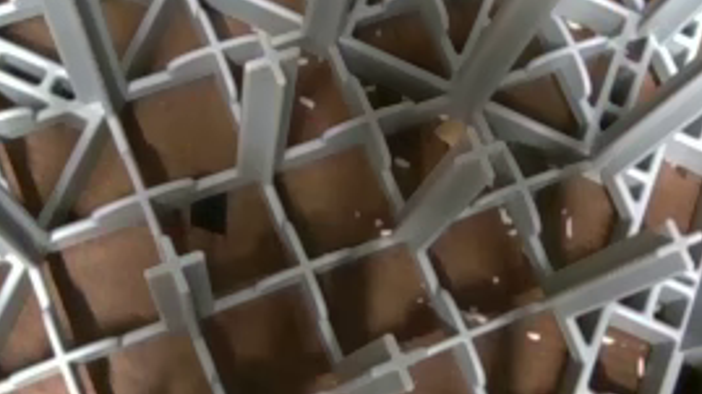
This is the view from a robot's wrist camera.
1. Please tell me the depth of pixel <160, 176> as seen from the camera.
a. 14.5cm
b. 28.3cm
b
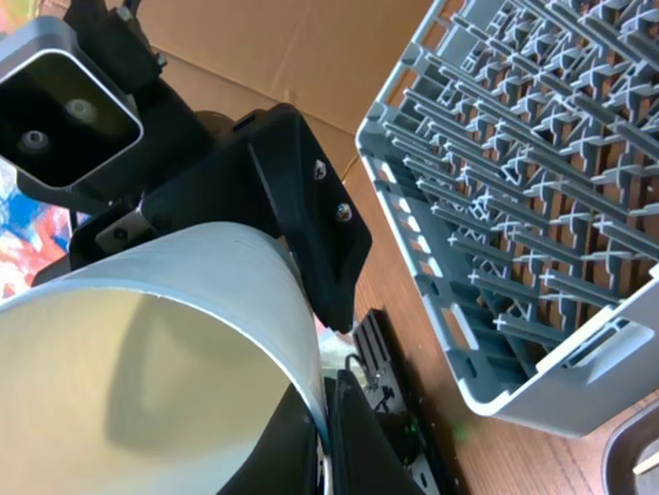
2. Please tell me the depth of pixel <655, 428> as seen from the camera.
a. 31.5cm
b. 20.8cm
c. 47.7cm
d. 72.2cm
a
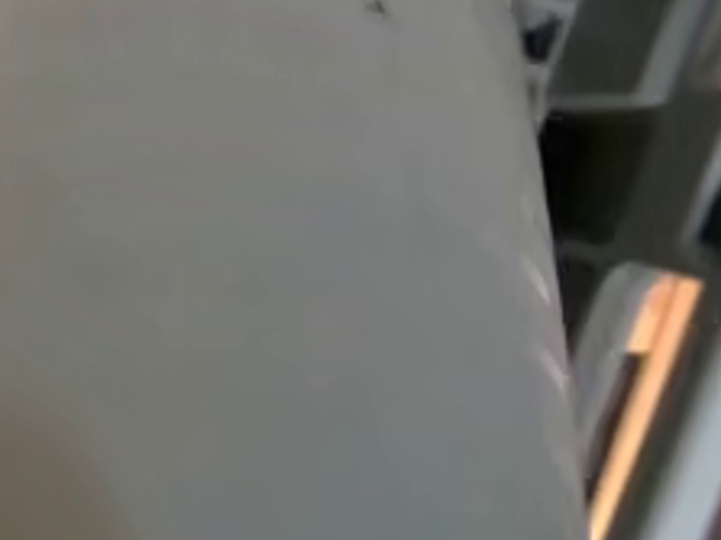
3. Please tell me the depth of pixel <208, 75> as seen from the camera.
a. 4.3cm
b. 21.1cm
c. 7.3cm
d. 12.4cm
c
